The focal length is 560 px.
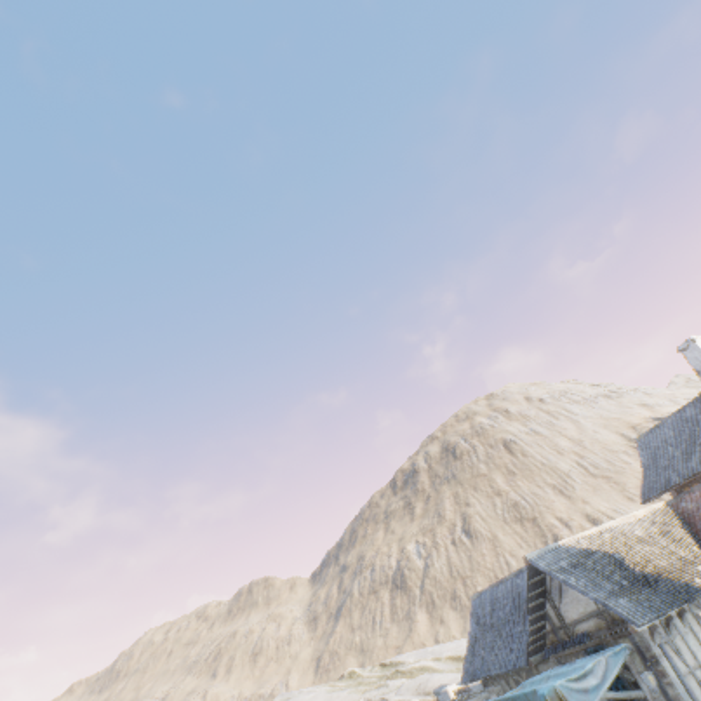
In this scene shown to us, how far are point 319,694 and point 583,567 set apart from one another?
1016 inches

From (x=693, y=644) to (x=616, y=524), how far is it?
5.07 meters

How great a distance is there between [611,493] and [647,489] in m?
58.6

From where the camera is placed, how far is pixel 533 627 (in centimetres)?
1763

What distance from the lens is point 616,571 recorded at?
17017mm

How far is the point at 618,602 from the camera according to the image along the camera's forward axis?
50.0 feet

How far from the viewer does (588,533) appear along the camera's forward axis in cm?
1905

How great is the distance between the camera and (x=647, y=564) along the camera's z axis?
17.5 m

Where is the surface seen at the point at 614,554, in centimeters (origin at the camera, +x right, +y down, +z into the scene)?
(876, 689, 1794)

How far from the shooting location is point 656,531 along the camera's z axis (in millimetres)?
19448

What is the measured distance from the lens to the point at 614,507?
7388 centimetres

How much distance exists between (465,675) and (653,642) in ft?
31.2

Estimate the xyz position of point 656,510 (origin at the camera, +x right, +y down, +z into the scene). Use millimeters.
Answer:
(11679, 6288, 20936)

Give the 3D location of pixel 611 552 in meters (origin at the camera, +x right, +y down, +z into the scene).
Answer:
(8.69, 6.87, 18.04)

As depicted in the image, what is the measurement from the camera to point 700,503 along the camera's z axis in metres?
20.0

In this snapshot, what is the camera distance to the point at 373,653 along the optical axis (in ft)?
245
